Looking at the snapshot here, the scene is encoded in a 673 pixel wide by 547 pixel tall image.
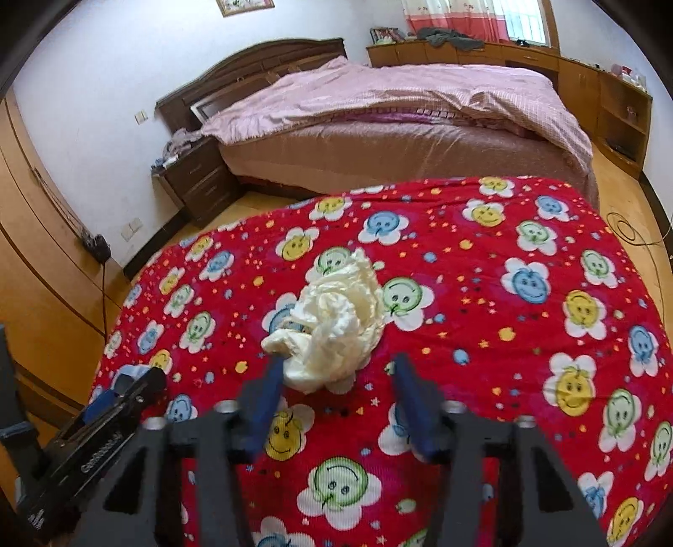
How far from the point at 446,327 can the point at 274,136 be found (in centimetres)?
117.4

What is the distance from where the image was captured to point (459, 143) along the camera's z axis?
0.557m

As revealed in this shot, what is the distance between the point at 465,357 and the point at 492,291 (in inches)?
1.85

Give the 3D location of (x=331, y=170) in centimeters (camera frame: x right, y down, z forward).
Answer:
(-2.3, -48.7, 94.8)

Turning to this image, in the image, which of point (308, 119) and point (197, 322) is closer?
point (197, 322)

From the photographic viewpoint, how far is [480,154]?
21.10 inches

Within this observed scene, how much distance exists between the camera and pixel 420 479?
0.295 feet

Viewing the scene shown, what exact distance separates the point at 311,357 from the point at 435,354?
67mm

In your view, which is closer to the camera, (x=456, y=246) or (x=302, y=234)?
(x=456, y=246)

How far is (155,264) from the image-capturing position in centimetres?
29.0

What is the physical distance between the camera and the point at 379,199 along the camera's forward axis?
0.718ft

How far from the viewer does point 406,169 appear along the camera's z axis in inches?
28.85

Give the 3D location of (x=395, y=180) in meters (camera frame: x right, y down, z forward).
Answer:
(0.194, -0.375, 0.791)

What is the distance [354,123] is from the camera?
75.6 cm

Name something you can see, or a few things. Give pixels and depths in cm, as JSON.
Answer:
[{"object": "crumpled paper wad", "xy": [332, 333], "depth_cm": 9.9}]

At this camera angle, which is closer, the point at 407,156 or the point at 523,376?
the point at 523,376

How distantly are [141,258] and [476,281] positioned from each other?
2.101 m

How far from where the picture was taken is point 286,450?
11.5 cm
